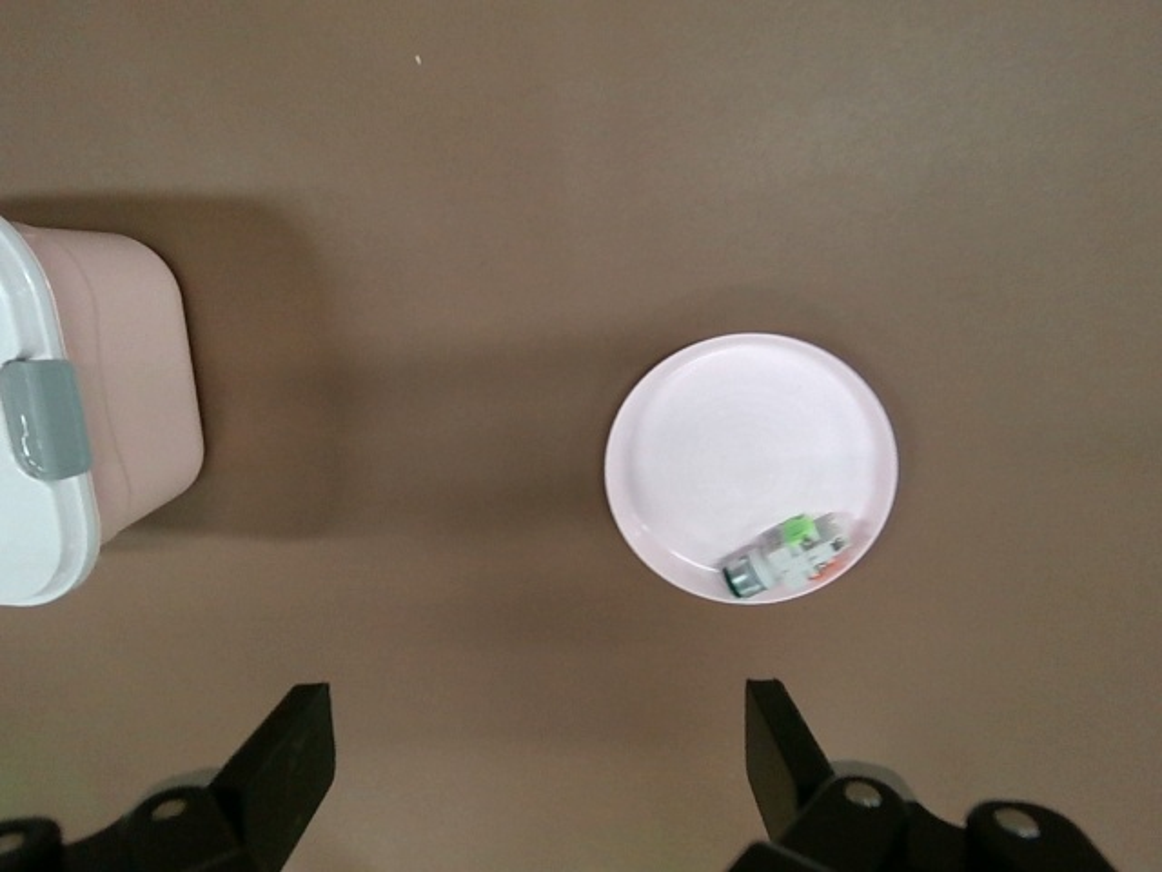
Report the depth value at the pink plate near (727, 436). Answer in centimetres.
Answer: 46.7 cm or so.
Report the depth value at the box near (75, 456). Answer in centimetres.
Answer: 38.4 cm or so.
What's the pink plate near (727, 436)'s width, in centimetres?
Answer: Somewhere near 18.7 cm.
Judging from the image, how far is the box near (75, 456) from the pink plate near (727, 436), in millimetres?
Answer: Around 385 mm, point to point.
